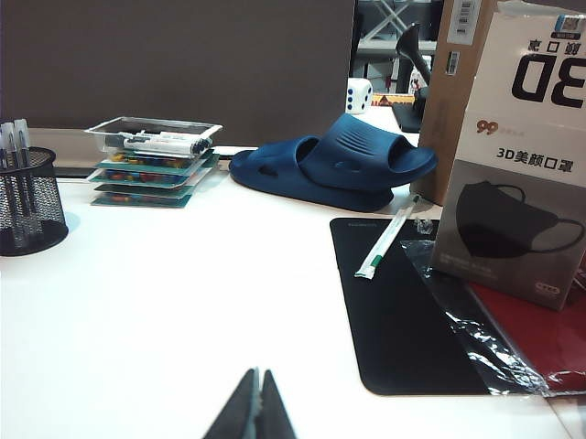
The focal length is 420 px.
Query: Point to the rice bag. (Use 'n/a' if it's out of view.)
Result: n/a
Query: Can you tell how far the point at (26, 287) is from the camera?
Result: roughly 40.7 cm
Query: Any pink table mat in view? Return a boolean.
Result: false
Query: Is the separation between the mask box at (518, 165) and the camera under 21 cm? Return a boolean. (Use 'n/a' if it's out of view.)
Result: false
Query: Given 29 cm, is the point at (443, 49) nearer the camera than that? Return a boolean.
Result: false
